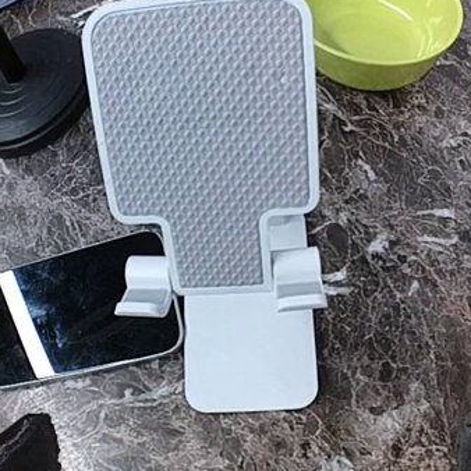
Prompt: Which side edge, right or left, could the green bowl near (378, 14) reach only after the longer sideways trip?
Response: left

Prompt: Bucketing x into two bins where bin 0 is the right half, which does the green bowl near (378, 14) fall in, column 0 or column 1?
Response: column 0

